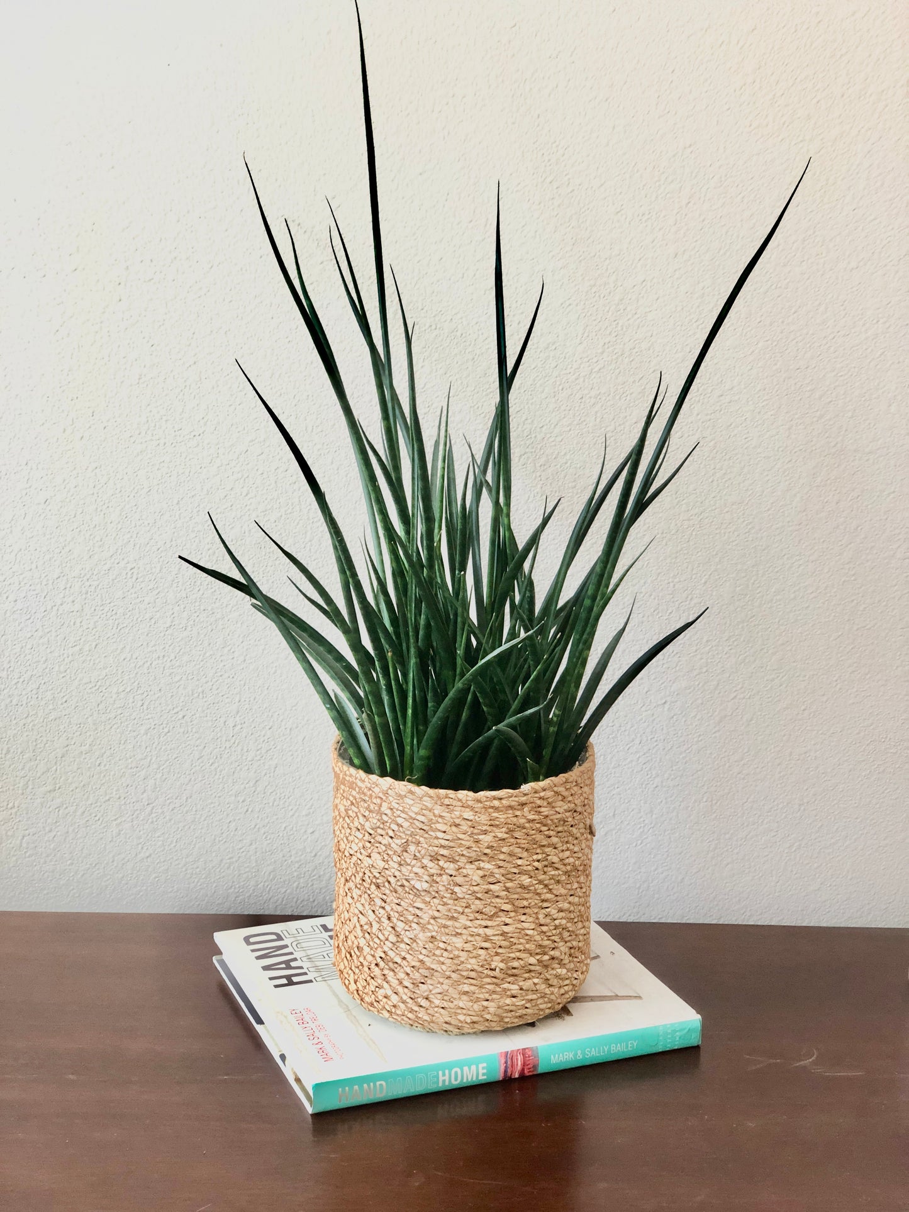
Could you estimate how far the potted plant at (462, 675) is from the camera (m)?
Answer: 1.09 meters
Can you tell if the woven basket planter is more than 2 meters away from the camera?
Answer: no
Next: the hardcover book or the spot at pixel (893, 514), which is closer to the camera?
Answer: the hardcover book
distance from camera to the spot at pixel (50, 310) (m)?
Answer: 1.30 meters
